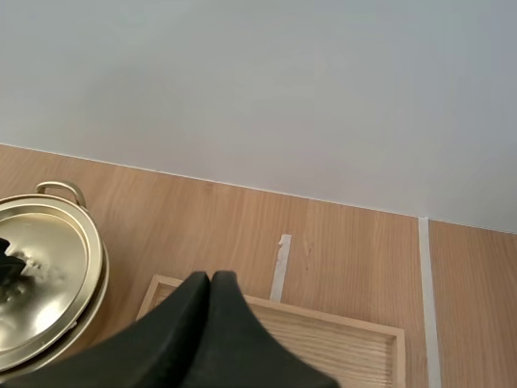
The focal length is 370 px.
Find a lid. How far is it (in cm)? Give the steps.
Pixel: (17, 318)
Endpoints: (10, 367), (46, 182)
Size in the image = √((46 - 10)² + (367 - 182)²) = 188 px
Physical size ≈ 17.5 cm
Depth = focal length × physical size / size in the image = 370 × 17.5 / 188 = 34.4 cm
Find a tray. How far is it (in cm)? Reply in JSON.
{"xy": [362, 353], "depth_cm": 36.2}
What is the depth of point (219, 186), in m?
0.494
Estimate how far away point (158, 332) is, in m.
0.073
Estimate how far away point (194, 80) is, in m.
0.368
